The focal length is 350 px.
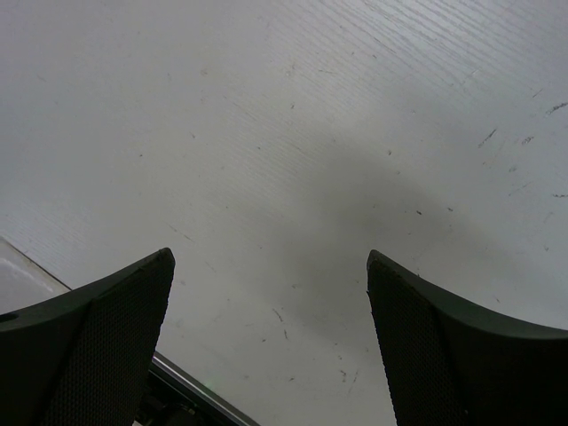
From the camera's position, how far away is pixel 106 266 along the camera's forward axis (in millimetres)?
381

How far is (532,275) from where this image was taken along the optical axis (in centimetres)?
26.0

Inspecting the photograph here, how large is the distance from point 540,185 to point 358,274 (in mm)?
148

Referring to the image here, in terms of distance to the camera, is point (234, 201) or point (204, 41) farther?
point (234, 201)

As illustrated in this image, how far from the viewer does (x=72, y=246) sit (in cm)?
38.5

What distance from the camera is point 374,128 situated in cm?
25.8

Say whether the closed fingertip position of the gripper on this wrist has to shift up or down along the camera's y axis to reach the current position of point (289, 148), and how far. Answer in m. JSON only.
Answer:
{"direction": "up", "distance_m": 0.073}

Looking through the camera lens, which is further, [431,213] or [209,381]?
[209,381]

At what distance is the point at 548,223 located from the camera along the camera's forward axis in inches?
9.67

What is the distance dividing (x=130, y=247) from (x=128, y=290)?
279 millimetres

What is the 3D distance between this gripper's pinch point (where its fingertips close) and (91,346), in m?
0.08

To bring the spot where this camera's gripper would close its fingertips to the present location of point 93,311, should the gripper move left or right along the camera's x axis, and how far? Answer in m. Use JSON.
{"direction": "left", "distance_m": 0.042}

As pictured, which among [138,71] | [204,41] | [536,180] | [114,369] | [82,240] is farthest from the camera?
[82,240]

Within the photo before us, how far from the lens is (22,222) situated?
15.56 inches

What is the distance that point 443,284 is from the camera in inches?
11.07

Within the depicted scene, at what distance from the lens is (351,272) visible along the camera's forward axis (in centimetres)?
30.1

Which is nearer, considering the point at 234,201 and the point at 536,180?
the point at 536,180

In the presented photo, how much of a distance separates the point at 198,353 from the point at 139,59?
30.1cm

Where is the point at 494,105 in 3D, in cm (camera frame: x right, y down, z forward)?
(14.2, -7.6, 23.2)

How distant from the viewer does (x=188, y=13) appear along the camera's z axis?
0.27 meters

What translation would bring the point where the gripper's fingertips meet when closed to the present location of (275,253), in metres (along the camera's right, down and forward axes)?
(-0.002, 0.015, 0.166)

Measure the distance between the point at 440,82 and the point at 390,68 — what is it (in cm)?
3.5

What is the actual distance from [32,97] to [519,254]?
1.486 feet

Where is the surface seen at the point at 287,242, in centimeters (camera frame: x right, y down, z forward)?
(0.3, 2.2, 30.8)

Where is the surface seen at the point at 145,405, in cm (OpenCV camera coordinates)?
(-17.1, 23.0, 42.3)

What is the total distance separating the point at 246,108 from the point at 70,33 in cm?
17.5

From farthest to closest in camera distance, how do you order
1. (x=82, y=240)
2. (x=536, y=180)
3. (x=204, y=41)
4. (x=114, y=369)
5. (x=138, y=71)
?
(x=82, y=240)
(x=138, y=71)
(x=204, y=41)
(x=536, y=180)
(x=114, y=369)
